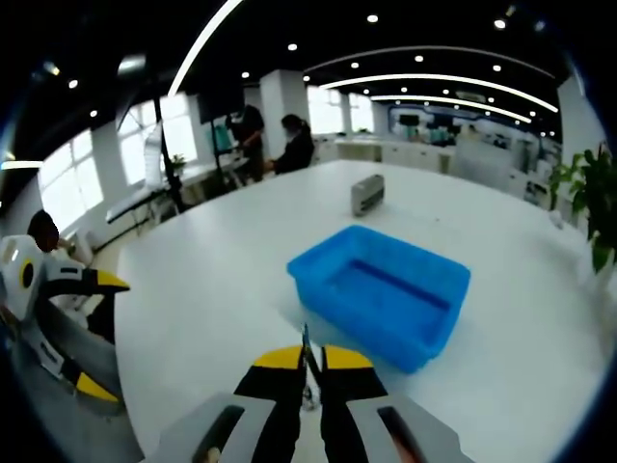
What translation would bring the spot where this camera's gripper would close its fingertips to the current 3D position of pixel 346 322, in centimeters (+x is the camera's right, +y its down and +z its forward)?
(2.8, 1.0, 5.1)

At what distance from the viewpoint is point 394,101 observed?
454.3 cm

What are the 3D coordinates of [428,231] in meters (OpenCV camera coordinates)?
(0.222, -0.026, 0.341)

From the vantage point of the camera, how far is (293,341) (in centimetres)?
18.8

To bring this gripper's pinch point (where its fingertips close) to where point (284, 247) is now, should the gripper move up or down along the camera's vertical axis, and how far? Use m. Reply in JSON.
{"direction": "up", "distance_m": 0.059}

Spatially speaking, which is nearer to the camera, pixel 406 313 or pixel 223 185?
pixel 406 313

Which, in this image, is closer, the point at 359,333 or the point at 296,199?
the point at 359,333

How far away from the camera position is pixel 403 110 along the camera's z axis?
4324 mm

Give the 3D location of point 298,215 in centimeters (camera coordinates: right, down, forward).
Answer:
(-2.9, -6.7, 45.2)

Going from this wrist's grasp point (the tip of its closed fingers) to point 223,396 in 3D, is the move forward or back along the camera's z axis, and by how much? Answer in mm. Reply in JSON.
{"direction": "back", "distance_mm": 75}

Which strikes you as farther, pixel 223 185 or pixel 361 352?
pixel 223 185

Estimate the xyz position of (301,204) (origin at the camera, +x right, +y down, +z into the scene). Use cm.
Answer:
(-2.6, -10.4, 51.1)

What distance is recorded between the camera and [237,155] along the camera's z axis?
6.745 feet

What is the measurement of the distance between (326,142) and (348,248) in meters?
3.211

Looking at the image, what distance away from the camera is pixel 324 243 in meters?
0.242

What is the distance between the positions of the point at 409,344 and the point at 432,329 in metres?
0.076

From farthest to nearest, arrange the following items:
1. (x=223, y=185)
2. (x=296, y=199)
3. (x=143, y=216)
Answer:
(x=143, y=216) > (x=223, y=185) > (x=296, y=199)

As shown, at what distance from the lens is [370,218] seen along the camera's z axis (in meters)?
0.409

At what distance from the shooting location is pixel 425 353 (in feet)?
0.370

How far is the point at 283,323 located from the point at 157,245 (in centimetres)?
42.9

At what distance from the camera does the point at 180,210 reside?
0.749 metres

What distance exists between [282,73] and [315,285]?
4269 mm

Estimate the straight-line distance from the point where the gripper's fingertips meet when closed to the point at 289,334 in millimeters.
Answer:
81

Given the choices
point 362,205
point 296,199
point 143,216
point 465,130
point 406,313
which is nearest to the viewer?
point 406,313

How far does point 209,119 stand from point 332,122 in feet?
14.640

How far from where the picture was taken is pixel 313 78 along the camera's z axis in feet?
12.307

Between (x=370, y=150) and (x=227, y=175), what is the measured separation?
2.357 m
